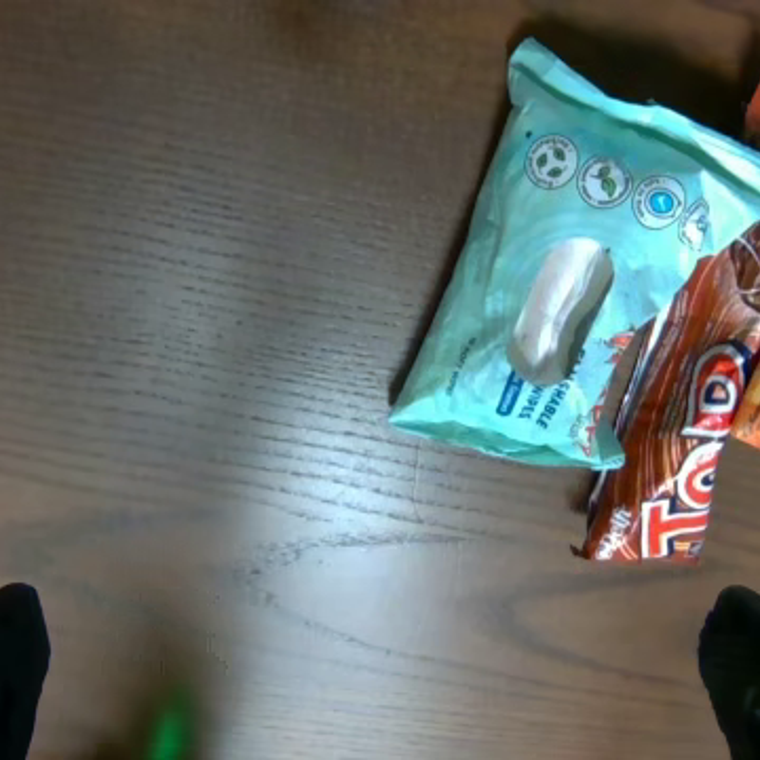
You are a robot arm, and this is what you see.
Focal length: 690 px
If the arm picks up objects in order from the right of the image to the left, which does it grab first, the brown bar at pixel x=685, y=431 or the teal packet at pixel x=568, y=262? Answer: the brown bar
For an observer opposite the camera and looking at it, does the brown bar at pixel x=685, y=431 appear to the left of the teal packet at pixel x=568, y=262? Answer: yes
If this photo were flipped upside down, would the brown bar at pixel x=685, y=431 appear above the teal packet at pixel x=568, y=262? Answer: yes
